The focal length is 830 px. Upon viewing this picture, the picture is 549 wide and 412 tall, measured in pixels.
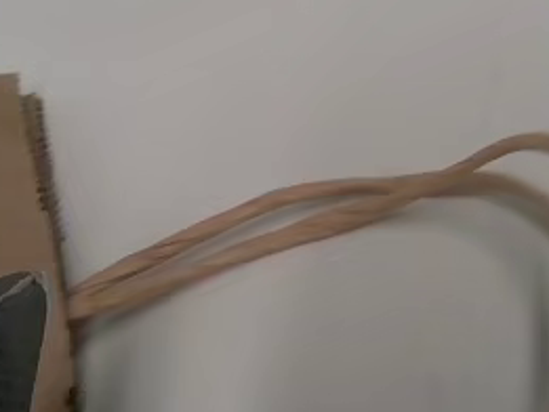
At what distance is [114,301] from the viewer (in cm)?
13.1

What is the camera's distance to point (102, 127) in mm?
162

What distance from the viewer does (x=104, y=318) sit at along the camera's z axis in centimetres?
13.3

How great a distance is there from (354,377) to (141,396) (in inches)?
1.26

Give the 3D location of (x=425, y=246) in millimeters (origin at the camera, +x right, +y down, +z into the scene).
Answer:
(24, 7, 130)

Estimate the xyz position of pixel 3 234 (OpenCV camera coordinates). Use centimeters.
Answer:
(-4.4, 0.5, 13.3)

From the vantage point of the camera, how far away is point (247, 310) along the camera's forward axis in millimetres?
130

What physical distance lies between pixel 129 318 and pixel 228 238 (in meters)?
0.020

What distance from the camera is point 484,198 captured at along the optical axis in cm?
13.3

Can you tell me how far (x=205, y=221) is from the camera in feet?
0.446

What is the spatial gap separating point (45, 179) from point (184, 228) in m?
0.029

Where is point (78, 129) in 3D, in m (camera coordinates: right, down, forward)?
(-0.038, -0.015, 0.163)

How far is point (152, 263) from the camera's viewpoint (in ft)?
0.438

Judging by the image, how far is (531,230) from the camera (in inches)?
5.04

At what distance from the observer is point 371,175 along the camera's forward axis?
0.460ft
